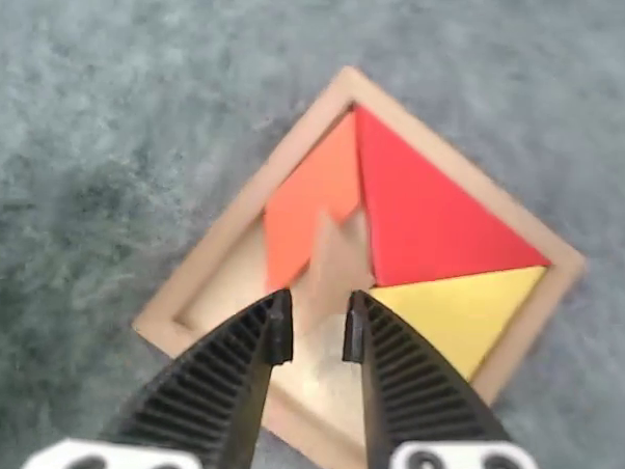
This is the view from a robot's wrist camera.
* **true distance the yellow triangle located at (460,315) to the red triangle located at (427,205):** 4.3 centimetres
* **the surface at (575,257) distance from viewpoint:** 18.5 centimetres
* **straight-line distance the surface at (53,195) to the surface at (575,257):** 19.8 centimetres
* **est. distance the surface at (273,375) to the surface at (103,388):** 6.0 centimetres
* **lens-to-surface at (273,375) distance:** 17.5 centimetres
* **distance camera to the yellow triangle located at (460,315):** 17.7 centimetres
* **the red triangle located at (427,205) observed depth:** 17.9 centimetres
